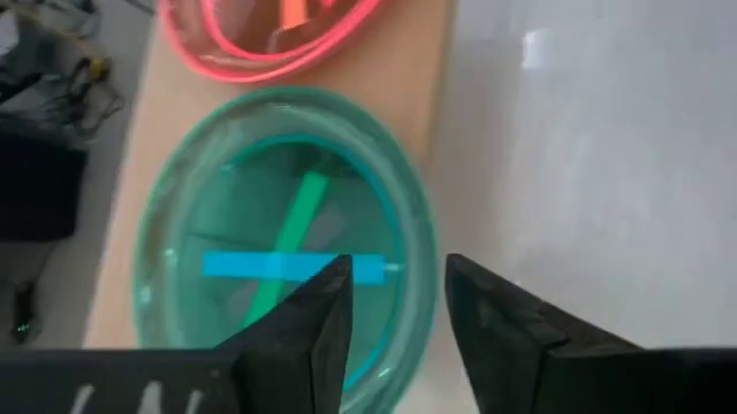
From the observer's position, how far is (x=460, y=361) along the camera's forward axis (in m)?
0.279

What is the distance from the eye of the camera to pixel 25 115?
2.144 metres

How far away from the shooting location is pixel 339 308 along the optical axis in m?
0.077

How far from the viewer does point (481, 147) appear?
0.953ft

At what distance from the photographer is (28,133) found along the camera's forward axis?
71.96 inches

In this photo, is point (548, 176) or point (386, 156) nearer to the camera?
point (386, 156)

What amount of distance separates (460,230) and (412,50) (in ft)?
0.536

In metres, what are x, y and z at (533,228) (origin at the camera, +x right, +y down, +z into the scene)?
(0.117, 0.013, 0.268)

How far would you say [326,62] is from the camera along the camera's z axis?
177 millimetres

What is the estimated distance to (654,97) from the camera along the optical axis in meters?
0.246

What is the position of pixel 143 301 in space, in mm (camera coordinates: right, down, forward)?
(-113, 45, 183)

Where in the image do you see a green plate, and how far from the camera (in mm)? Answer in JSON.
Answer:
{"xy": [288, 230], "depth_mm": 175}

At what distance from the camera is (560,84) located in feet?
0.891

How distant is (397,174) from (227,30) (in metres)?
0.124

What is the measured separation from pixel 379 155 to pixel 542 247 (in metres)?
0.172

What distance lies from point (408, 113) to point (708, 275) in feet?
0.711

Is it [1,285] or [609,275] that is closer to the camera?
[609,275]
